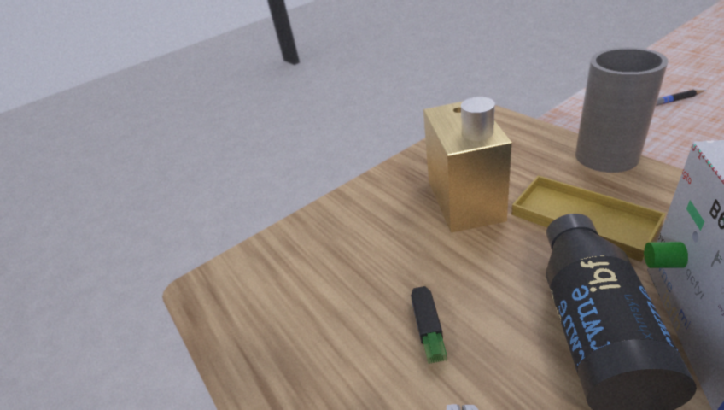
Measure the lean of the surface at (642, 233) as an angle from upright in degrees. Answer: 90°
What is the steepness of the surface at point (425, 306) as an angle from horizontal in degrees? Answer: 0°
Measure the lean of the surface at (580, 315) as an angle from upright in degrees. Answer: 39°
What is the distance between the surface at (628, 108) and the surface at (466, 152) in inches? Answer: 6 inches
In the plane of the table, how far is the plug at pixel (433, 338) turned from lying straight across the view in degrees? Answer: 84°
